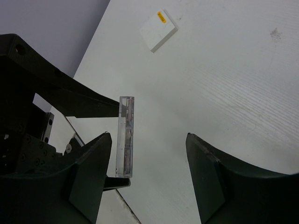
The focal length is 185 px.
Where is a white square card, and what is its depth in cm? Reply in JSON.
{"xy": [159, 30], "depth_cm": 42.4}
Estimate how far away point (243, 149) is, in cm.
29.7
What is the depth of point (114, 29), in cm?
53.7
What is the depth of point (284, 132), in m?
0.269
